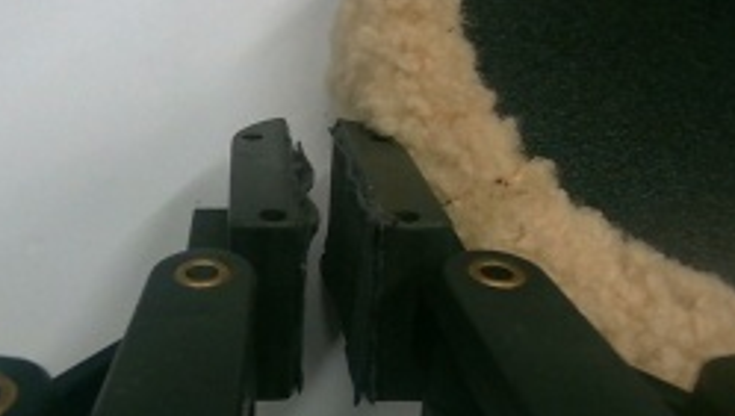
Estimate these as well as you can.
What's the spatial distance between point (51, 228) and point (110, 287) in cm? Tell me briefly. 1.5 centimeters
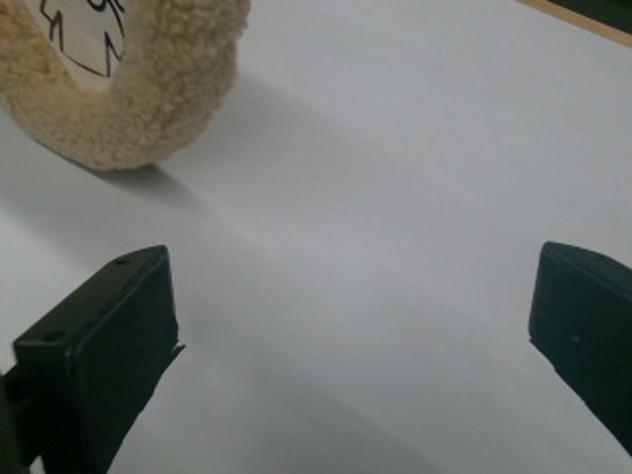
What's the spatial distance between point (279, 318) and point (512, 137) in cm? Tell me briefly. 17.4 centimeters
